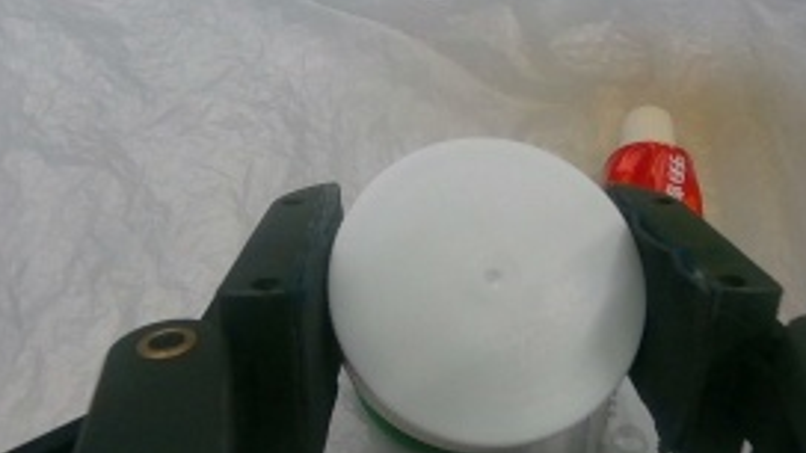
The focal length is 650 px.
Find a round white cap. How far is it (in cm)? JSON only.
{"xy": [487, 273], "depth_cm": 7.6}
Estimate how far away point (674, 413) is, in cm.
7.5
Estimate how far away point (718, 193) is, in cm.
17.2
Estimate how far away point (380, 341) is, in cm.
7.6
